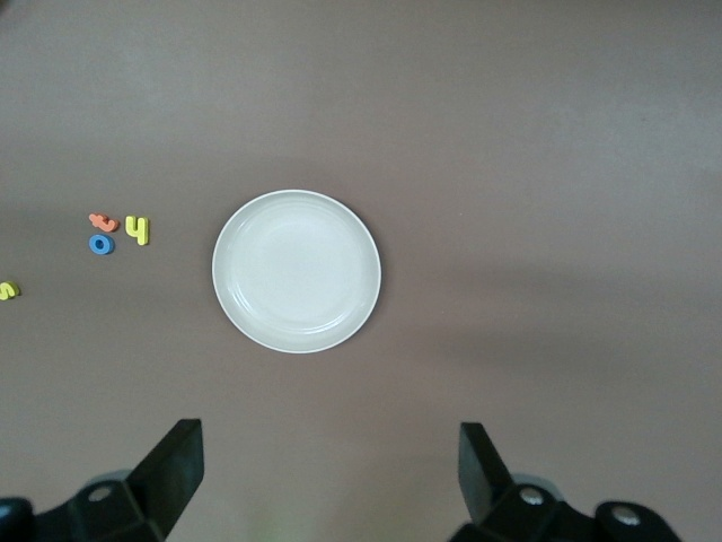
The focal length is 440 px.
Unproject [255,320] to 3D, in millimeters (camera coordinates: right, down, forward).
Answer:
(-135, 59, 545)

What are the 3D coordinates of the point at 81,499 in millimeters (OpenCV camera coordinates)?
(-67, 54, 103)

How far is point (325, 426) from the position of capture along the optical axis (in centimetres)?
59.0

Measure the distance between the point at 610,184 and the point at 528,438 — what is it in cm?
34.3

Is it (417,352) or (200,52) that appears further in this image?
(417,352)

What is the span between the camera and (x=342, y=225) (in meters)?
0.512

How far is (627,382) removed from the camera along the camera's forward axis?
565 millimetres

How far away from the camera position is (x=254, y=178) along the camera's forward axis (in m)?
0.513

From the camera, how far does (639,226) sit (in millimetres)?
517

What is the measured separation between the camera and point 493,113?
0.490m

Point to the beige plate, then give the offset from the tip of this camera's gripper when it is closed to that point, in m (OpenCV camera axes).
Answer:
[296,272], offset (-0.072, -0.060, 0.371)

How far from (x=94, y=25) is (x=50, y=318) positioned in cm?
35.9

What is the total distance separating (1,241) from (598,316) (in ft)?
2.458

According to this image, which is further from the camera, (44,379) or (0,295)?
(44,379)

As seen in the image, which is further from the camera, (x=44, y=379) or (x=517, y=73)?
(x=44, y=379)

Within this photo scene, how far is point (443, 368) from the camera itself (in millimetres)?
566

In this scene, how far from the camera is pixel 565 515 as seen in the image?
4.04 inches

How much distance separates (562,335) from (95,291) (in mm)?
595
